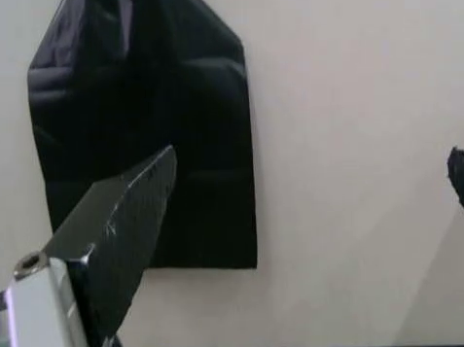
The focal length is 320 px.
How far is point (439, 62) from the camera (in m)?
0.42
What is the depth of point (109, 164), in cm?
45.1
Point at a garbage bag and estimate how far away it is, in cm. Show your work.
Pixel: (136, 73)
Opposite edges: (29, 98), (247, 87)
Size in the image = √((247 - 29)² + (98 - 87)²) = 218 px
Actual size ≈ 30.2 cm
Depth = focal length · actual size / size in the image = 320 · 30.2 / 218 = 44.3 cm
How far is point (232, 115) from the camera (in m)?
0.43
